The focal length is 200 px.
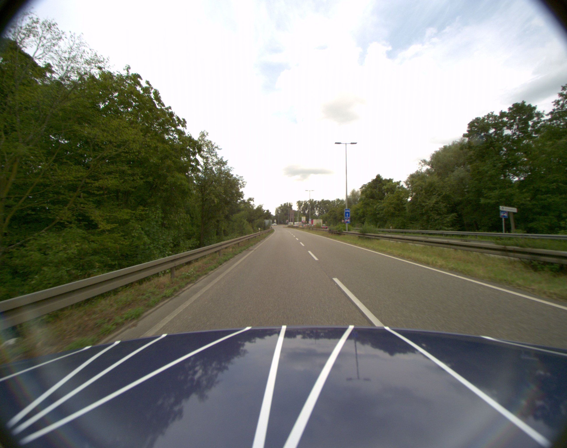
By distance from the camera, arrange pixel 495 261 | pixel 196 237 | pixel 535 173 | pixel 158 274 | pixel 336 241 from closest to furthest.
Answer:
1. pixel 158 274
2. pixel 495 261
3. pixel 336 241
4. pixel 196 237
5. pixel 535 173

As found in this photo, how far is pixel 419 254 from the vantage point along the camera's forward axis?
29.2 ft

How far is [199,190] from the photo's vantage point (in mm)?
16677

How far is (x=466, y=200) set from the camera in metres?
32.2

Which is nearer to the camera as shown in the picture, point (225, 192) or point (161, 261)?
point (161, 261)

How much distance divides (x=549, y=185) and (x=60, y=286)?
40129 mm

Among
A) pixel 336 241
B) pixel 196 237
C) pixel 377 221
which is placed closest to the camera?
pixel 336 241

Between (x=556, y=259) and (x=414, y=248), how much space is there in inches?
206

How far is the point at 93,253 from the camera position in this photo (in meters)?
7.18

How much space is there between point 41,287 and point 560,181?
4209 cm

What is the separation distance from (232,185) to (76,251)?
12158mm

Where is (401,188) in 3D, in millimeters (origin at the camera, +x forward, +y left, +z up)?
(44155, -25964, 8297)

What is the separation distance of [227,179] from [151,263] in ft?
31.2

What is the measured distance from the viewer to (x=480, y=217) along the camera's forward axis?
29.3m

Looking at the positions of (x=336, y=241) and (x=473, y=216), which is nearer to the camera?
(x=336, y=241)

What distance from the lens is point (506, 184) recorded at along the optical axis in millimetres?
22532

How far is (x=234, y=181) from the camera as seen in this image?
18804 millimetres

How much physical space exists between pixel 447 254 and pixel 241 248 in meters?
10.7

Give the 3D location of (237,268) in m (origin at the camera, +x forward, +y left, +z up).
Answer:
(7.96, 1.87, -1.69)

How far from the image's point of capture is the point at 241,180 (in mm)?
18333

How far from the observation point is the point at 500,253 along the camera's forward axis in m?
5.68

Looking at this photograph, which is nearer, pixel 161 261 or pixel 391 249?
pixel 161 261

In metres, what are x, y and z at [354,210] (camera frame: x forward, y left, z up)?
(72.92, -25.42, 5.80)
